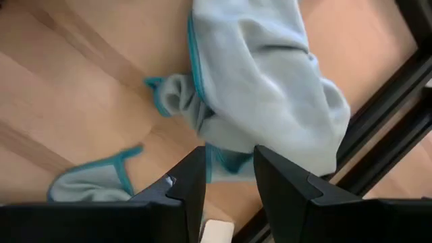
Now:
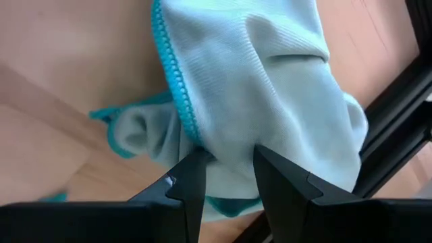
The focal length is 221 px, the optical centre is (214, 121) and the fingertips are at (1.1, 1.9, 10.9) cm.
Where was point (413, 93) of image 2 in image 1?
[413, 78]
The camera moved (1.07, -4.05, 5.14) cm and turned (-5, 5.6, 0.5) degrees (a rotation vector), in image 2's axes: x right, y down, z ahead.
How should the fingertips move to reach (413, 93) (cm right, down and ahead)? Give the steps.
Match in image 1: (413, 78)
Lens distortion: small
Corrected for the turn = (413, 78) rotated by (5, -5.6, -0.5) degrees = (380, 60)
Disparity in x = 380 - 413 = -33 px
Pixels from centre = 380 - 214 = 166 px
Depth = (focal length * move right - pixels from centre * move ahead) / disparity = (221 * 1.07 - 166 * 5.14) / (-33) = (236.47 - 853.24) / (-33) = -616.77 / (-33) = 18.7 cm
Right of the camera: about 17.1 cm
Down from the camera: about -2.4 cm
From the fingertips = (right, down, depth) - fingertips = (17.1, -2.4, 18.7) - (1.1, 1.9, 10.9) = (16.0, -4.3, 7.8) cm
Is that point where the fingertips would close? no
